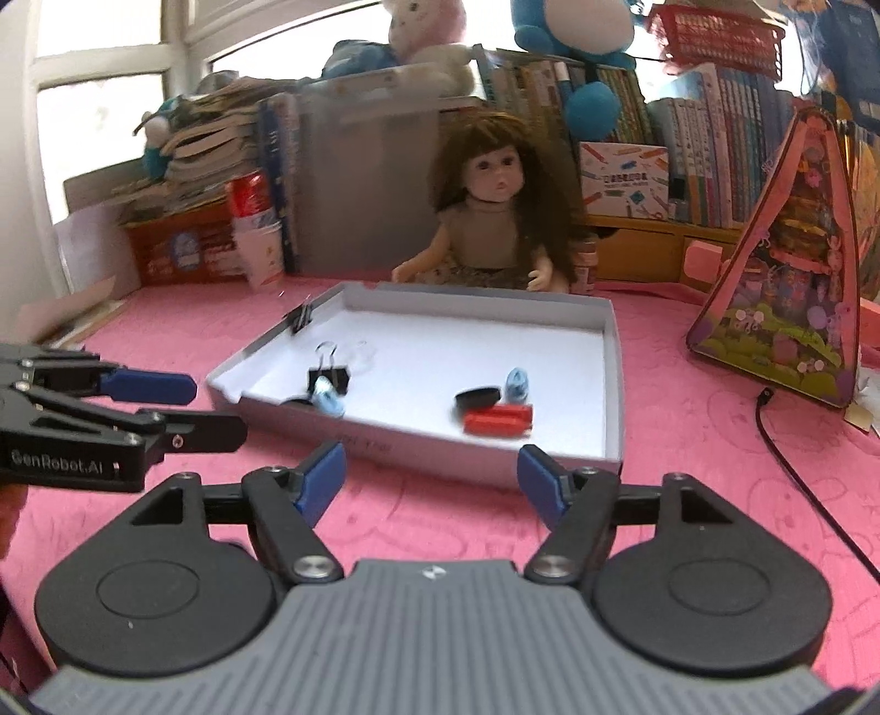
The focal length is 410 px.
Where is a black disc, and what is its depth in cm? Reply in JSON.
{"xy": [477, 399], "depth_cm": 28.7}
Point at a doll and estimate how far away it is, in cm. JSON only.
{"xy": [490, 231], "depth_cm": 44.7}
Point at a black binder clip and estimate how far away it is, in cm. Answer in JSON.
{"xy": [330, 377], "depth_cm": 32.1}
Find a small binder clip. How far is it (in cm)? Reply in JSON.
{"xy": [300, 318], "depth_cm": 39.9}
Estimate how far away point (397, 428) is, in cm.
23.1
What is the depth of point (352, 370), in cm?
35.5
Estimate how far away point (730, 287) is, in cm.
28.9
